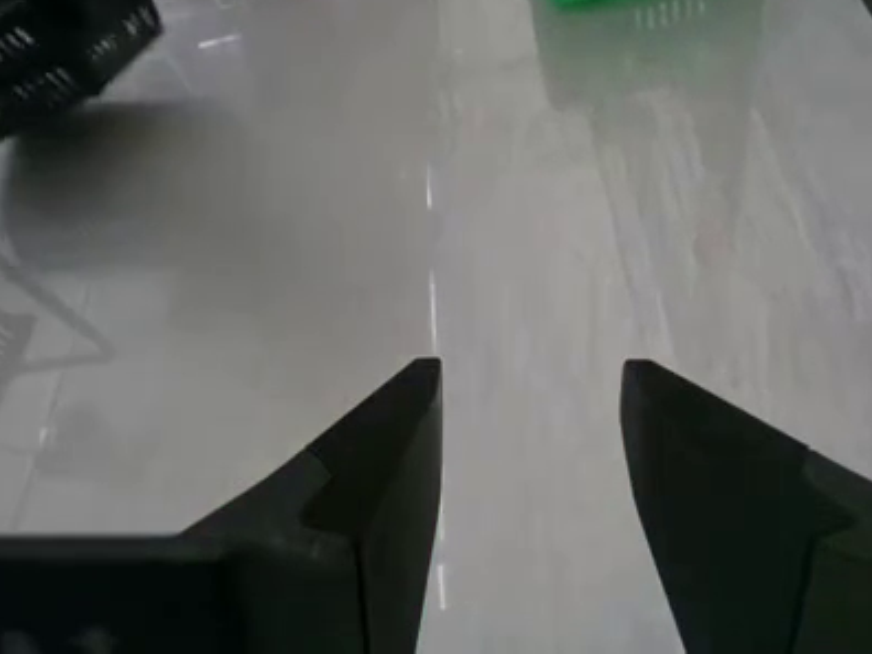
Are my fingertips within 70 centimeters of the black basket at (25, 67)?
(A) No
(B) Yes
(B) Yes
